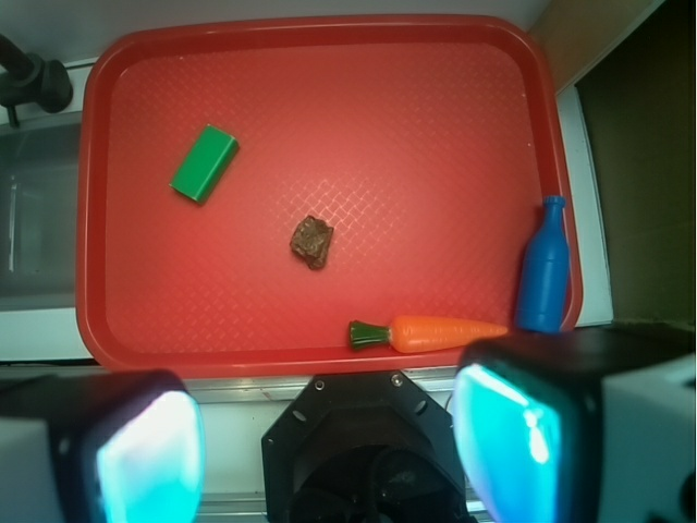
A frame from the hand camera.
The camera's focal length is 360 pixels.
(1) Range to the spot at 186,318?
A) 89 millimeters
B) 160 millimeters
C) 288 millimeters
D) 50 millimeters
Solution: C)
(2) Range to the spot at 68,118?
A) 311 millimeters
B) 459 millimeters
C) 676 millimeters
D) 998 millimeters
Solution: A)
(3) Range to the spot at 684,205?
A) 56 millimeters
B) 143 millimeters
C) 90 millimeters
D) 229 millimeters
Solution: D)
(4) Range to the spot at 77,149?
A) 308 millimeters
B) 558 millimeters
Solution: A)
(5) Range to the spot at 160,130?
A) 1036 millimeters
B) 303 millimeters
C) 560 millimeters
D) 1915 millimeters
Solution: B)
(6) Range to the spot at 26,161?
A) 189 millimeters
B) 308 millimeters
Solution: B)
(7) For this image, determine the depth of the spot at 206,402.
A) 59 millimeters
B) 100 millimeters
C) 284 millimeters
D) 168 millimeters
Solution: C)
